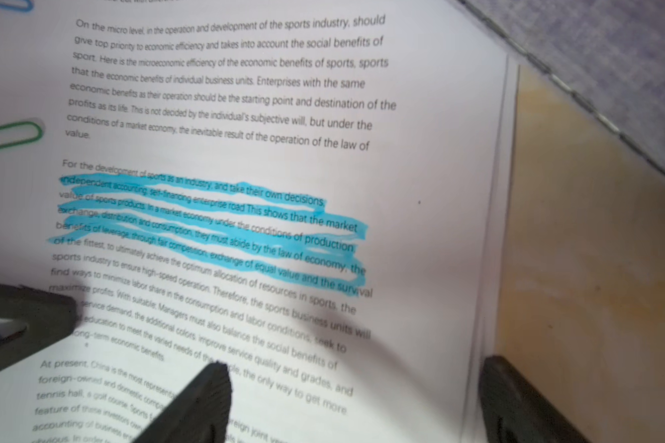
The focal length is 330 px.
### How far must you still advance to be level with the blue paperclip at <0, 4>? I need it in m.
about 0.130 metres

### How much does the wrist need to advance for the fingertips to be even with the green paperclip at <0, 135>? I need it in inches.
about 4.0 inches

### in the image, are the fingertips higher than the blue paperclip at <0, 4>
no

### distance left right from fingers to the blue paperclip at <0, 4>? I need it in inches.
7.1 inches left

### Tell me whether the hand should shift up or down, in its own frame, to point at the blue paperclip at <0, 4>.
up

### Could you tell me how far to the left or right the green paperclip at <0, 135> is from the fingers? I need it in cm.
18.1 centimetres left

